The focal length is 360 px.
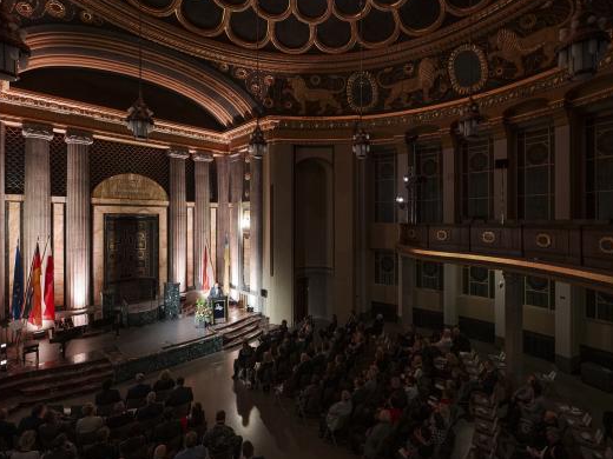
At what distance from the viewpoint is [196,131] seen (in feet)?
53.8

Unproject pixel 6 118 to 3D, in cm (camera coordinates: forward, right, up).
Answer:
(1199, -964, 360)

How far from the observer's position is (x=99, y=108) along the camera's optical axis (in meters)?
13.6

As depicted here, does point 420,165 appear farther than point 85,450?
Yes

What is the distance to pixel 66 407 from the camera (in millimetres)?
8795

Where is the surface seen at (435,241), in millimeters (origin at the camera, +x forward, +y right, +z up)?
(11533, 4193, -394)

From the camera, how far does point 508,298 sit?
9247 mm

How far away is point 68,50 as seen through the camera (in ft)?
38.9

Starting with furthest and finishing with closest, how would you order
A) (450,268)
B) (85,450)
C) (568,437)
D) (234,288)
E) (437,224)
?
(234,288) > (450,268) > (437,224) > (568,437) > (85,450)

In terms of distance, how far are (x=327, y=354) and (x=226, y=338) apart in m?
4.77

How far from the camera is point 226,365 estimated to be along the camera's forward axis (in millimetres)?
11197

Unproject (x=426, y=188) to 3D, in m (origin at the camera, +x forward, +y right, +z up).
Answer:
(15.03, 5.07, 1.72)

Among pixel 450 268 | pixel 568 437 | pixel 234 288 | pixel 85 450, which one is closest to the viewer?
pixel 85 450

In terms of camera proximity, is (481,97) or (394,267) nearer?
(481,97)

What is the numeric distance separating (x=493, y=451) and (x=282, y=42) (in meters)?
14.9

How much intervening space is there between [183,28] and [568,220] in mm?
14425

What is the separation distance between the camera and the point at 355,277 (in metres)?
15.4

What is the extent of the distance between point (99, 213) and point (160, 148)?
3722 mm

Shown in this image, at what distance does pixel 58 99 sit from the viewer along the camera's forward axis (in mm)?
12767

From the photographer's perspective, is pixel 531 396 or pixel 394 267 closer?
pixel 531 396

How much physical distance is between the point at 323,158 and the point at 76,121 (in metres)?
9.32

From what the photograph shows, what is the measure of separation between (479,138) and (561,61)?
9119 mm

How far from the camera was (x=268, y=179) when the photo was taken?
1505cm
